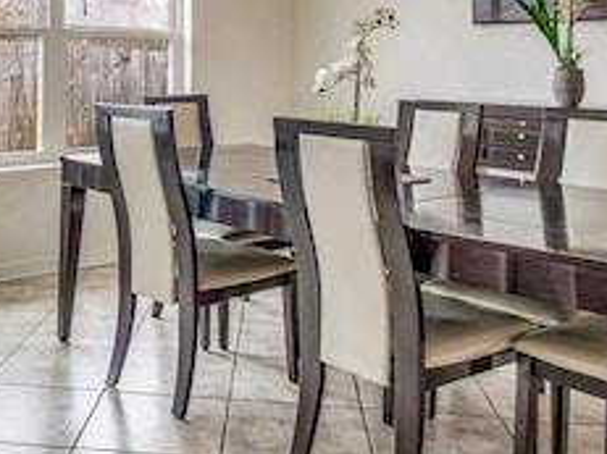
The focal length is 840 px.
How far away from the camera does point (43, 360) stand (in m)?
3.14

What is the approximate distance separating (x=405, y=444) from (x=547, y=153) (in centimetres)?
142

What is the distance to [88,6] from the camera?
14.4ft

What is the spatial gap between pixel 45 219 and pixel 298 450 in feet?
8.01

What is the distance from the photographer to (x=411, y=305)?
6.86ft

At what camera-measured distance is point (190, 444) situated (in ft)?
8.38

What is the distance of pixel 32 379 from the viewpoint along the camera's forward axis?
9.68 ft

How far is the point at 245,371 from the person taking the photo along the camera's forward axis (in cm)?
320

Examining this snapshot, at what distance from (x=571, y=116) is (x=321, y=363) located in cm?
143

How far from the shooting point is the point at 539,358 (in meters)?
2.19

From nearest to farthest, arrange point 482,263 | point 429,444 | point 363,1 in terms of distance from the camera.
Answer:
1. point 482,263
2. point 429,444
3. point 363,1

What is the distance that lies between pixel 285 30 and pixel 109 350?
278 centimetres

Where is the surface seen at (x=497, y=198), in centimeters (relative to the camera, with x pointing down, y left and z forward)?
(-10, -56, 264)

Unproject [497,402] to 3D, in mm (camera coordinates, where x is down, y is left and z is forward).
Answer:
(575, -630, 3078)

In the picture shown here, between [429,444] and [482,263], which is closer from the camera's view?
[482,263]

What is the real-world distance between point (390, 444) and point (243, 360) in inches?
32.4

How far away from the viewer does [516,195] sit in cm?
271

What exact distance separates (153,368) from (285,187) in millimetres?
1170

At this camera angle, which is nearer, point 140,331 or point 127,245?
point 127,245

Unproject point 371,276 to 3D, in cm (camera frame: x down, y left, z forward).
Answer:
(12, -16, 215)

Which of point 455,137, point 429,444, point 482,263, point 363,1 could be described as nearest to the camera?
point 482,263

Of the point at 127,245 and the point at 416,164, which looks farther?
the point at 416,164

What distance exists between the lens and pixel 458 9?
15.1 feet
